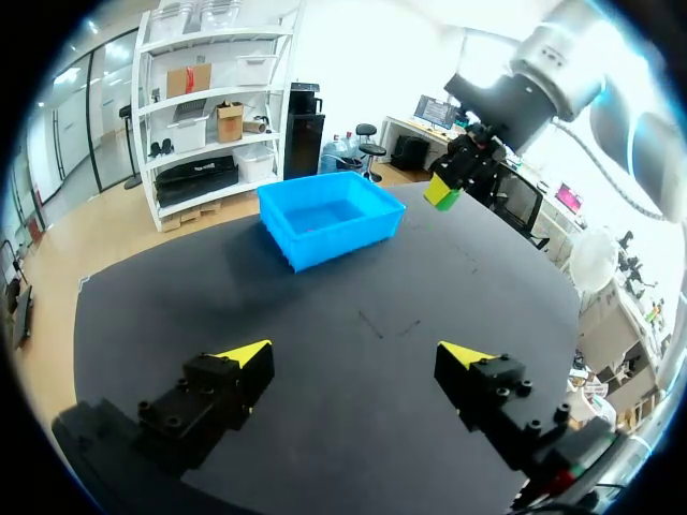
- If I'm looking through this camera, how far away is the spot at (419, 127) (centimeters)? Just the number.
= 221.0
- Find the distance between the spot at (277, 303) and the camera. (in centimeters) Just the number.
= 29.3
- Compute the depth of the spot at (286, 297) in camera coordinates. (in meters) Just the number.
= 0.302
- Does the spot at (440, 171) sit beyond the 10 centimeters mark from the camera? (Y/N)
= Y
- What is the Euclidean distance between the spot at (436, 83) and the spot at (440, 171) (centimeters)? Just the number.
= 338.3
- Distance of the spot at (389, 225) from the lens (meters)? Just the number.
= 0.415
